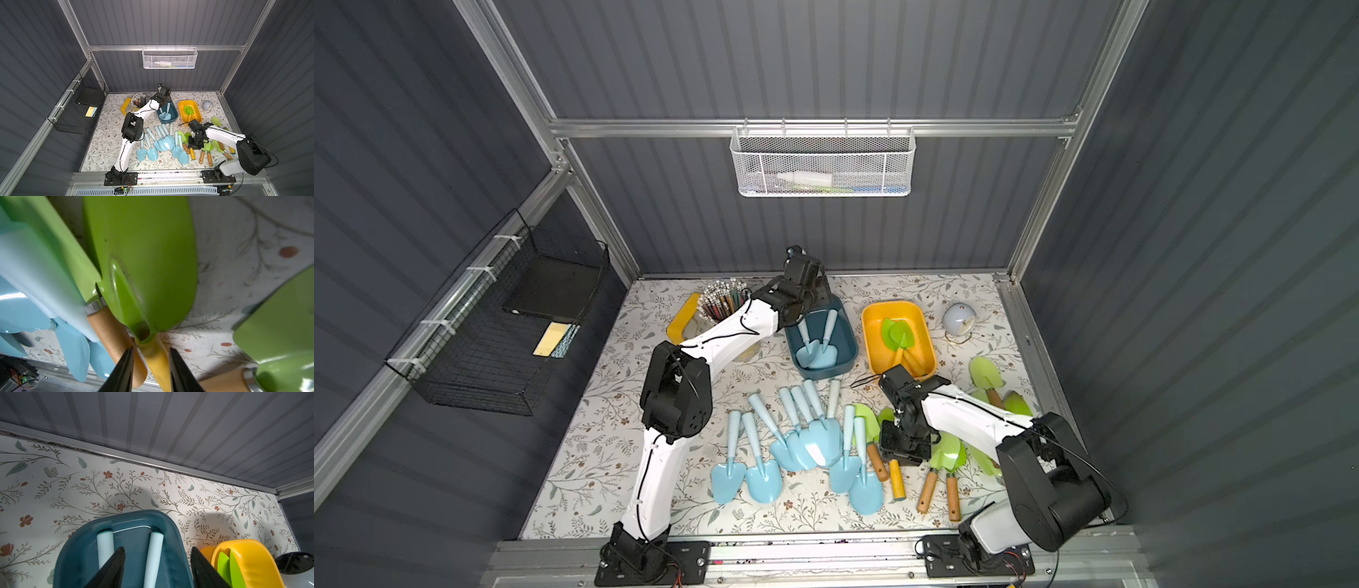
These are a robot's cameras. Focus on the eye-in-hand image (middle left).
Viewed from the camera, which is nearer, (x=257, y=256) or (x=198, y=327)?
(x=257, y=256)

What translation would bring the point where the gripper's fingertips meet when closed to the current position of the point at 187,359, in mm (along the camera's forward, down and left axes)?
(31, 22, -40)

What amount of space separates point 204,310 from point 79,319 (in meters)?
0.101

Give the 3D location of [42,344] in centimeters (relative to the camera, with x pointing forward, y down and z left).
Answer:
(19.5, 8.7, 19.5)

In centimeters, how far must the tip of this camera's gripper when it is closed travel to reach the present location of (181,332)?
3.2

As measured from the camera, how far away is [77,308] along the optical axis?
0.085 meters

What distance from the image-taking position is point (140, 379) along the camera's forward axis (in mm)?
95

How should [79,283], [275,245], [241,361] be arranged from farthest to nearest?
[241,361] → [79,283] → [275,245]

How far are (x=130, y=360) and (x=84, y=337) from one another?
6.8 centimetres

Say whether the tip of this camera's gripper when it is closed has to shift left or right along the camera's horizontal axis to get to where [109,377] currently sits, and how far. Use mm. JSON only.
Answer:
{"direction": "left", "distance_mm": 26}

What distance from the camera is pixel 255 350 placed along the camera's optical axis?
0.086m

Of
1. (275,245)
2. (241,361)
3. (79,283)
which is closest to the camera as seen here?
(275,245)

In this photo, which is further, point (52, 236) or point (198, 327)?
point (198, 327)

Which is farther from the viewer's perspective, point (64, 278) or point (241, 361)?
point (241, 361)

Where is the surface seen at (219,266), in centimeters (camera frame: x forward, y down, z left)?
(6.8, -1.5, -4.2)

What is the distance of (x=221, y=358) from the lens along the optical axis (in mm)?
113

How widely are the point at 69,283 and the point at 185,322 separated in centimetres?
9.6

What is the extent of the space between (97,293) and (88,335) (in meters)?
0.047

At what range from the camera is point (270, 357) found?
0.082 m

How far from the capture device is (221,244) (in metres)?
0.062

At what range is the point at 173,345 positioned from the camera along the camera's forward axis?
0.386ft

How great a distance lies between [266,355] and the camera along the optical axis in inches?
3.27

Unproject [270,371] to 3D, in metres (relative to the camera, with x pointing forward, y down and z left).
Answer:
(0.083, 0.056, -0.089)

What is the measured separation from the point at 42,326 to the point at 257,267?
0.212 metres

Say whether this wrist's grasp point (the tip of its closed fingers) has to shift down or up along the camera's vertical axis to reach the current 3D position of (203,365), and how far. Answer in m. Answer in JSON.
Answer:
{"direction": "down", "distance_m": 0.028}

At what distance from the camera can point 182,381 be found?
2.51 inches

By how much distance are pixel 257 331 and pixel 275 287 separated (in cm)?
3.2
